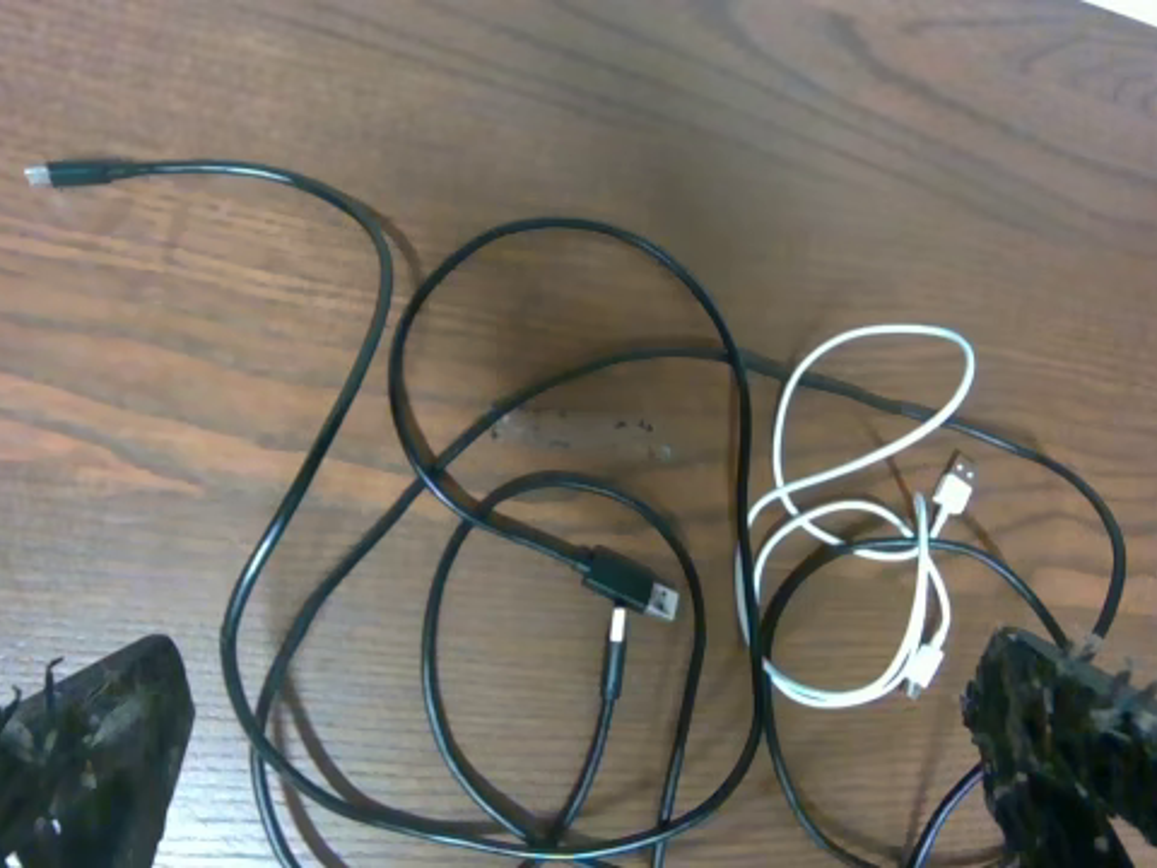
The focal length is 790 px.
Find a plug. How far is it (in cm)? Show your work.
Position in the image: (618, 577)
Endpoints: (590, 564), (676, 607)
Apparent size = sqrt((676 - 590)^2 + (607 - 564)^2) = 96 px
Real size ≈ 4.1 cm
Depth = focal length * real size / apparent size = 790 * 4.1 / 96 = 33.7 cm
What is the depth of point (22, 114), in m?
0.294
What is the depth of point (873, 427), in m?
0.362
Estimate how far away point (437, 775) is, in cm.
28.7
